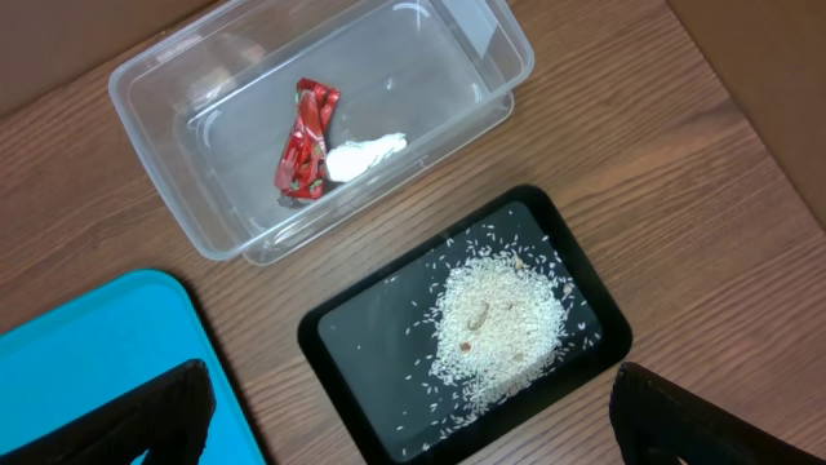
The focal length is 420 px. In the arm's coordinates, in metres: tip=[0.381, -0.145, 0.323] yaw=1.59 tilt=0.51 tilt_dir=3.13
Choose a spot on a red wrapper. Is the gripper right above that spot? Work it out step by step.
Red wrapper: pixel (302, 172)
Where the gripper would land: (405, 291)
Error right in the image ≈ -0.099 m
Error up in the image ≈ 0.113 m
Image right, in the arm's axes = (cos(yaw), sin(yaw)) = (cos(1.59), sin(1.59)) = (-0.019, 1.000)
Image up, in the arm's axes = (-sin(yaw), cos(yaw)) = (-1.000, -0.019)
Move = error right * image right + error up * image up = -0.099 * (-0.019, 1.000) + 0.113 * (-1.000, -0.019) = (-0.111, -0.101) m
Target = tip + move = (0.381, -0.145) + (-0.111, -0.101) = (0.270, -0.246) m
Length of the move = sqrt((-0.111)^2 + (-0.101)^2) = 0.150 m
Lined up (within 0.02 m)? 0.150 >= 0.02, so no
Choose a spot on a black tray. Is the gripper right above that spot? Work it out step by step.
Black tray: pixel (363, 350)
Where the gripper would land: (405, 291)
Error right in the image ≈ -0.041 m
Error up in the image ≈ -0.059 m
Image right, in the arm's axes = (cos(yaw), sin(yaw)) = (cos(1.59), sin(1.59)) = (-0.019, 1.000)
Image up, in the arm's axes = (-sin(yaw), cos(yaw)) = (-1.000, -0.019)
Move = error right * image right + error up * image up = -0.041 * (-0.019, 1.000) + (-0.059) * (-1.000, -0.019) = (0.060, -0.040) m
Target = tip + move = (0.381, -0.145) + (0.060, -0.040) = (0.441, -0.185) m
Length of the move = sqrt(0.060^2 + (-0.040)^2) = 0.072 m
Lined up (within 0.02 m)? 0.072 >= 0.02, so no
